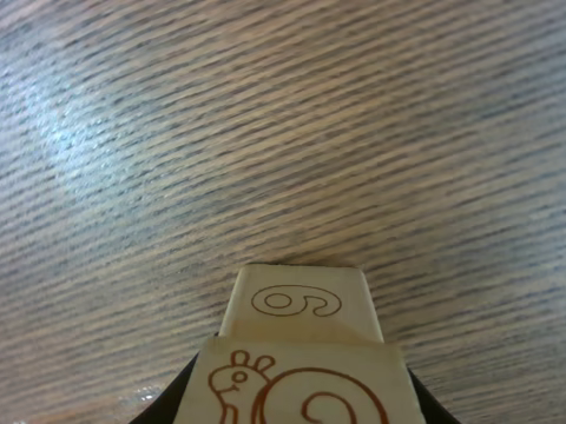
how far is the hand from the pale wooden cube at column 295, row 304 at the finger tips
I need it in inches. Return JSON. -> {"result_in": 0.9}
